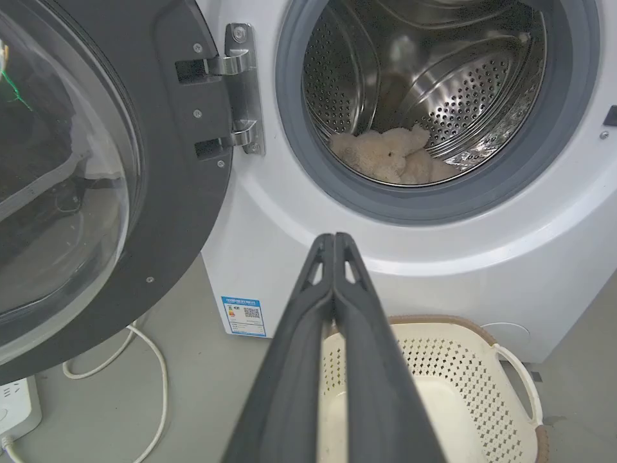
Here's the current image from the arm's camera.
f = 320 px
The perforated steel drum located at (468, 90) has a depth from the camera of 0.66 m.
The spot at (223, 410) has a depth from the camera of 0.55 m.
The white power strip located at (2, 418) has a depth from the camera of 0.53 m.
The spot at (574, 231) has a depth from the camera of 0.36 m.
